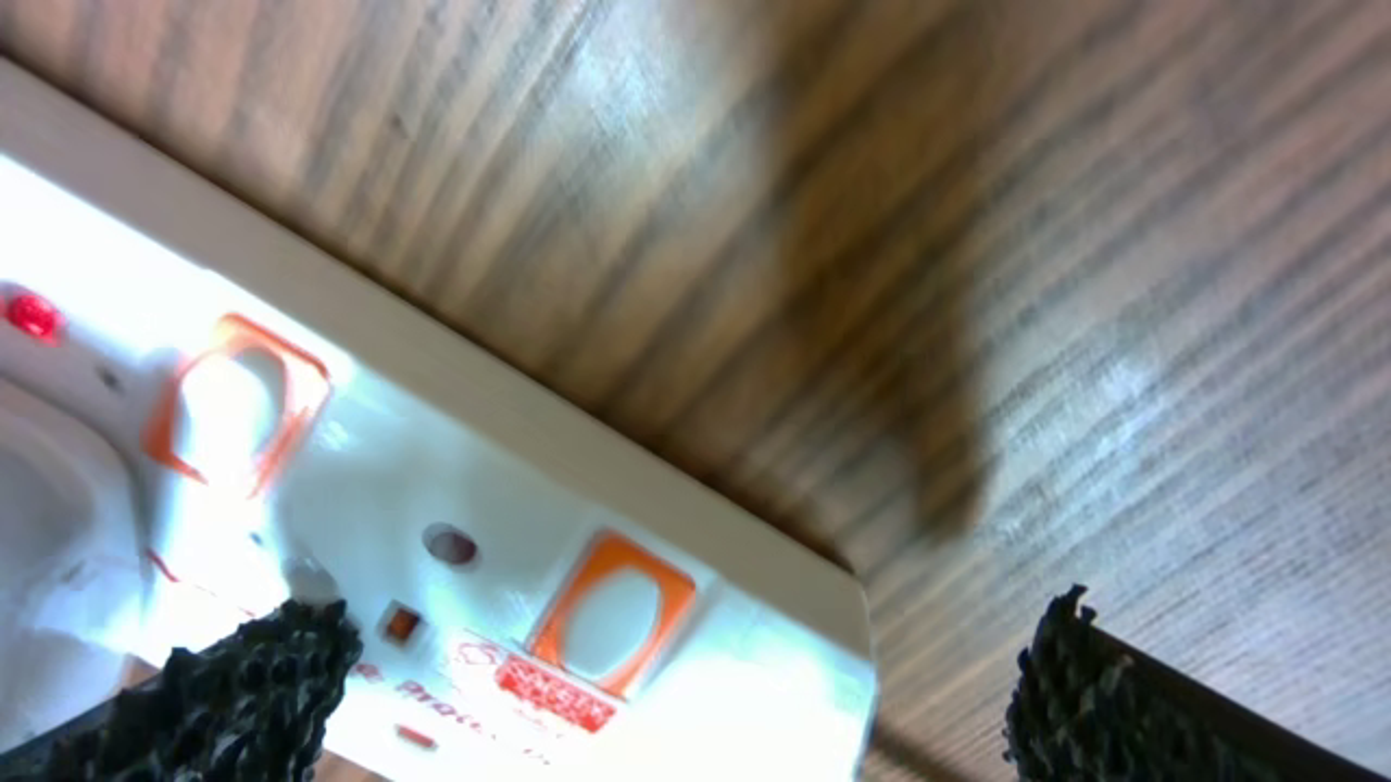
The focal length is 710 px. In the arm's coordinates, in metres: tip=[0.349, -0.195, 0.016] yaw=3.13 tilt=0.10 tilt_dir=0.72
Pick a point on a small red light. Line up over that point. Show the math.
Small red light: at (40, 311)
Where the gripper would land: (687, 647)
Gap right in the image: about -0.075 m
Gap up in the image: about 0.046 m
Image right, in the arm's axes = (cos(yaw), sin(yaw)) = (cos(3.13), sin(3.13)) = (-1.000, 0.012)
Image up, in the arm's axes = (-sin(yaw), cos(yaw)) = (-0.012, -1.000)
Move = gap right * image right + gap up * image up = -0.075 * (-1.000, 0.012) + 0.046 * (-0.012, -1.000) = (0.074, -0.047) m
New position = tip + move = (0.349, -0.195) + (0.074, -0.047) = (0.423, -0.242) m
Distance to move = sqrt(0.074^2 + (-0.047)^2) = 0.088 m
Already lined up (within 0.02 m)? 0.088 >= 0.02, so no
